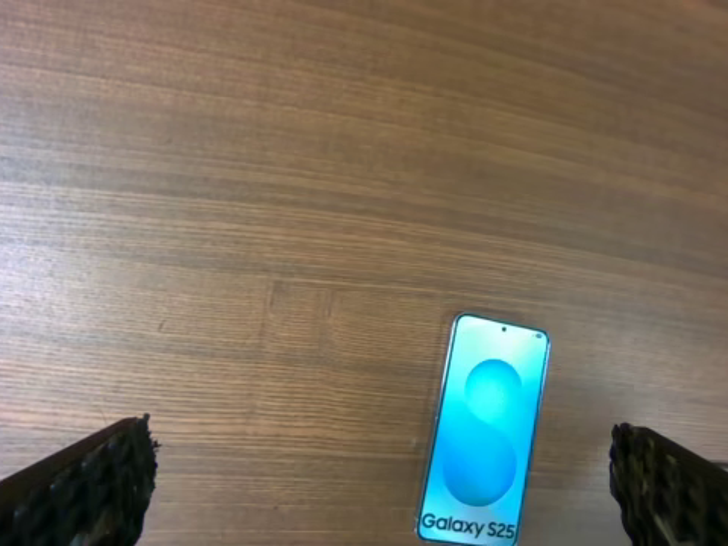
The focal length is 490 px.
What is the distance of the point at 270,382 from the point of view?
0.305m

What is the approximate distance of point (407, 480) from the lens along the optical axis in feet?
1.027

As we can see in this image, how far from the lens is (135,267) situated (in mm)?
298

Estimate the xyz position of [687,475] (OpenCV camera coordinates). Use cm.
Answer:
(5.0, 3.2, 7.3)

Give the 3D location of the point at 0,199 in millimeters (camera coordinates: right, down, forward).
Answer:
(-206, -42, 290)

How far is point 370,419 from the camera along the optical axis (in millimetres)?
313

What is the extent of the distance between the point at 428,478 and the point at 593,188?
23.9cm

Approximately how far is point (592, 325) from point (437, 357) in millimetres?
120

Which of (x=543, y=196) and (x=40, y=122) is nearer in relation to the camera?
(x=40, y=122)

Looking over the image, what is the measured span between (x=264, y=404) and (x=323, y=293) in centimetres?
7.7

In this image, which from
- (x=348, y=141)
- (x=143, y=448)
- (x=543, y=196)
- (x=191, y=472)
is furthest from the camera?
(x=543, y=196)

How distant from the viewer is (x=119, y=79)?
0.307 meters

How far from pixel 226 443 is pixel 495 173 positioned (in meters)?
0.250

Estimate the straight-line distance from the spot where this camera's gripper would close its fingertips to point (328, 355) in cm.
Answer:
22.0

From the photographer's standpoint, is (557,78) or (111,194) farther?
(557,78)

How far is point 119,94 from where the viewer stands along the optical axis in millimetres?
307

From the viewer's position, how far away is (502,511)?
31.3cm

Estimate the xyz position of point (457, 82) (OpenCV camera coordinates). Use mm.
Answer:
(67, -136, 348)

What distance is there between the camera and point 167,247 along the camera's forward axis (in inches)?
11.92

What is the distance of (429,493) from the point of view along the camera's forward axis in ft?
1.010

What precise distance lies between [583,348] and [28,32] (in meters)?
0.410

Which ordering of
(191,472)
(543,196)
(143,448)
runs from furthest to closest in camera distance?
(543,196), (191,472), (143,448)

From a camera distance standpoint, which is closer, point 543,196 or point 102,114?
point 102,114

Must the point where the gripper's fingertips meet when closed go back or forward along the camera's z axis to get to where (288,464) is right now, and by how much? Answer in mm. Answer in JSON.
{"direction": "forward", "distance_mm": 206}

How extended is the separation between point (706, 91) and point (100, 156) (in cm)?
45.5

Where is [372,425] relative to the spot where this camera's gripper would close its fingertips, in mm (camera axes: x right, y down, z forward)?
(1, 63, 218)

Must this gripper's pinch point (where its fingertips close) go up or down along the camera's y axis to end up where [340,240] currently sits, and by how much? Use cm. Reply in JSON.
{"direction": "up", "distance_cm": 5.5}
